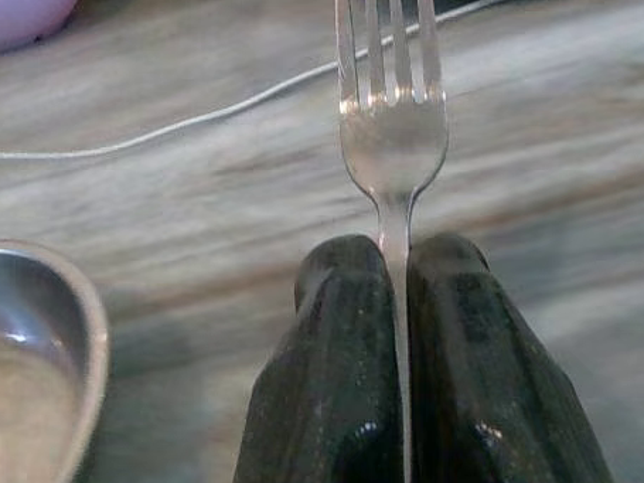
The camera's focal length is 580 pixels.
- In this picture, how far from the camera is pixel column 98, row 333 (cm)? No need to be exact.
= 14
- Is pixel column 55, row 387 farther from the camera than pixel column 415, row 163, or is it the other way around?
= pixel column 55, row 387
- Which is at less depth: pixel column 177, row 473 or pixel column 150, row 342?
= pixel column 177, row 473
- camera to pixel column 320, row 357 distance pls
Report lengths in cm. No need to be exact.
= 7
